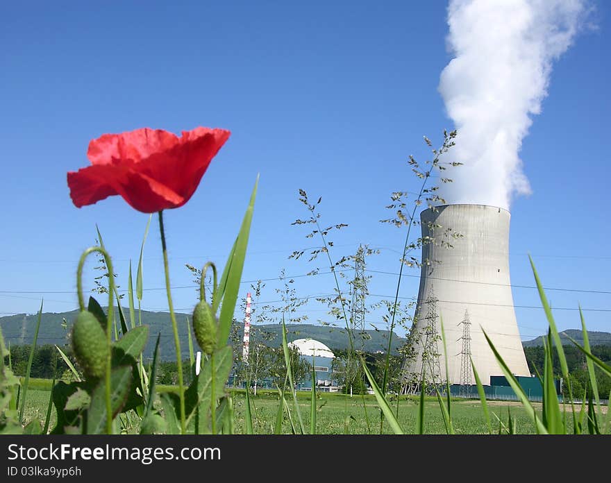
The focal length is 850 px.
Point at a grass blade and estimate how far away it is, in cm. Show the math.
Location: (555, 335)
Opposite edges: (530, 256), (575, 425)
Size in the image = sqrt((575 - 530)**2 + (425 - 256)**2) = 175 px
Real size ~ 15.0 cm
Depth = focal length * real size / size in the image = 850 * 15.0 / 175 = 72.9 cm
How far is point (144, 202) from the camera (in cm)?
67.2
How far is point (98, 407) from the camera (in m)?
0.677
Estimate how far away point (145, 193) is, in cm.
67.0
